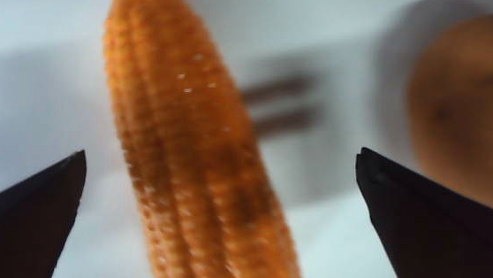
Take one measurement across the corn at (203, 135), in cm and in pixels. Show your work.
Real size: about 3.8 cm
Opposite edges: (124, 155), (251, 123)
Size in pixels = sqrt((251 - 124)^2 + (155 - 123)^2) = 131 px
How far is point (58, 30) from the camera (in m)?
0.15
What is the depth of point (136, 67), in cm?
11.2
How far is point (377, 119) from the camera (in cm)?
16.9
